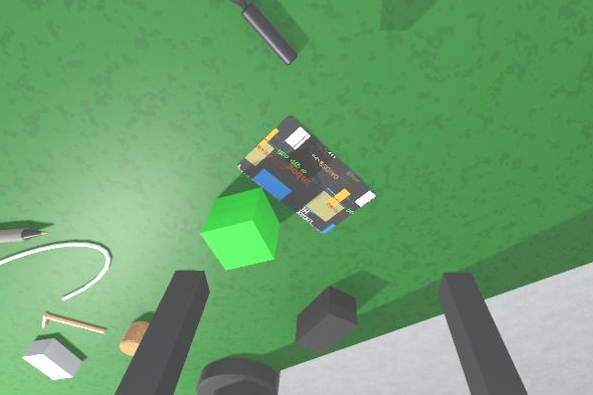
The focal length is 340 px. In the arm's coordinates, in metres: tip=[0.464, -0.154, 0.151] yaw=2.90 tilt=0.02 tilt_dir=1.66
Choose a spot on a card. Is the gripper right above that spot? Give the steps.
Card: pixel (305, 176)
Where the gripper would land: (324, 172)
Error right in the picture ≈ -0.013 m
Error up in the picture ≈ -0.003 m
Picture right, in the arm's axes = (cos(yaw), sin(yaw)) = (cos(2.90), sin(2.90)) = (-0.971, 0.239)
Picture up, in the arm's axes = (-sin(yaw), cos(yaw)) = (-0.239, -0.971)
Move = error right × picture right + error up × picture up = -0.013 × (-0.971, 0.239) + (-0.003) × (-0.239, -0.971) = (0.013, 0.000) m
Goal = tip + move = (0.464, -0.154) + (0.013, 0.000) = (0.477, -0.154) m
Distance to move = √(0.013² + 0.000²) = 0.013 m
Lined up (within 0.02 m)? 0.013 < 0.02, so yes
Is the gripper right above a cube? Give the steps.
Cube: pixel (242, 229)
Where the gripper would land: (324, 172)
Error right in the picture ≈ -0.052 m
Error up in the picture ≈ -0.020 m
Picture right, in the arm's axes = (cos(yaw), sin(yaw)) = (cos(2.90), sin(2.90)) = (-0.971, 0.239)
Picture up, in the arm's axes = (-sin(yaw), cos(yaw)) = (-0.239, -0.971)
Move = error right × picture right + error up × picture up = -0.052 × (-0.971, 0.239) + (-0.020) × (-0.239, -0.971) = (0.055, 0.007) m
Goal = tip + move = (0.464, -0.154) + (0.055, 0.007) = (0.519, -0.147) m
Distance to move = √(0.055² + 0.007²) = 0.055 m
Lined up (within 0.02 m)? 0.055 ≥ 0.02, so no
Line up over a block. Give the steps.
Block: pixel (326, 320)
Where the gripper would land: (324, 172)
Error right in the picture ≈ 0.003 m
Error up in the picture ≈ -0.129 m
Picture right, in the arm's axes = (cos(yaw), sin(yaw)) = (cos(2.90), sin(2.90)) = (-0.971, 0.239)
Picture up, in the arm's axes = (-sin(yaw), cos(yaw)) = (-0.239, -0.971)
Move = error right × picture right + error up × picture up = 0.003 × (-0.971, 0.239) + (-0.129) × (-0.239, -0.971) = (0.028, 0.126) m
Goal = tip + move = (0.464, -0.154) + (0.028, 0.126) = (0.492, -0.028) m
Distance to move = √(0.028² + 0.126²) = 0.129 m
Lined up to begin with (within 0.02 m)? 0.129 ≥ 0.02, so no
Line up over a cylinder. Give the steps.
Cylinder: pixel (133, 337)
Where the gripper would land: (324, 172)
Error right in the picture ≈ -0.174 m
Error up in the picture ≈ -0.169 m
Picture right, in the arm's axes = (cos(yaw), sin(yaw)) = (cos(2.90), sin(2.90)) = (-0.971, 0.239)
Picture up, in the arm's axes = (-sin(yaw), cos(yaw)) = (-0.239, -0.971)
Move = error right × picture right + error up × picture up = -0.174 × (-0.971, 0.239) + (-0.169) × (-0.239, -0.971) = (0.209, 0.123) m
Goal = tip + move = (0.464, -0.154) + (0.209, 0.123) = (0.673, -0.031) m
Distance to move = √(0.209² + 0.123²) = 0.243 m
Lined up to begin with (within 0.02 m)? 0.243 ≥ 0.02, so no
